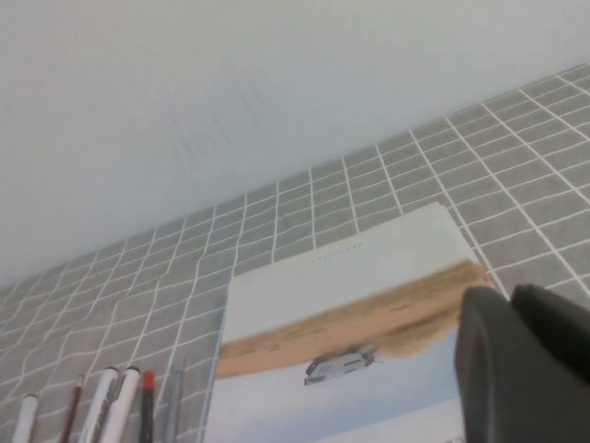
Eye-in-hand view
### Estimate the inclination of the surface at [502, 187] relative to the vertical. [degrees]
90°

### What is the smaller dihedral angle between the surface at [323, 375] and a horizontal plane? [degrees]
1°

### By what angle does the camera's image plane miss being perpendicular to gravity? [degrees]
65°

